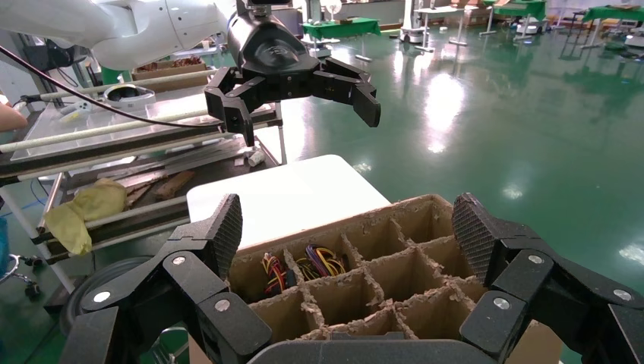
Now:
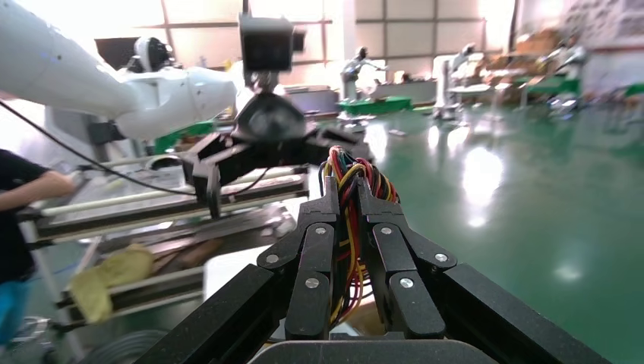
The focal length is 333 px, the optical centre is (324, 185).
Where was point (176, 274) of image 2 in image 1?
[154, 205]
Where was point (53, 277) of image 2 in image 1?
[22, 213]
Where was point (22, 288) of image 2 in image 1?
out of view
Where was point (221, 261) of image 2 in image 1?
[200, 190]
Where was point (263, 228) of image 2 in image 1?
[235, 158]
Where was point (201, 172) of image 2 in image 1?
[231, 105]
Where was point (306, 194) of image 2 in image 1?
[279, 123]
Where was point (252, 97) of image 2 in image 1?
[253, 28]
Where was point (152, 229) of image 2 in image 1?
[116, 163]
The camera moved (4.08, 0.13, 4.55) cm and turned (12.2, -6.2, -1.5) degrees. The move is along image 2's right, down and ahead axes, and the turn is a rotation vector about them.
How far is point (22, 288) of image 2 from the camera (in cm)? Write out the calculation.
Same point in image 1: out of view, so can't triangulate
Estimated depth ≈ 146.3 cm
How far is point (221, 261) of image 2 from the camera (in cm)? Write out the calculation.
Same point in image 1: (200, 190)
Lens distortion: small
Without the rotation = (200, 190) rotated by (-12.2, 6.2, 1.5) degrees = (236, 258)
Disparity in x = 236 - 221 = 15 px
Pixels from centre = 236 - 324 = -88 px
Depth = (focal length * move right - pixels from centre * move ahead) / disparity = (333 * 4.08 - (-88) * 4.55) / 15 = (1358.64 - (-400.4)) / 15 = 1759.04 / 15 = 117.3 cm
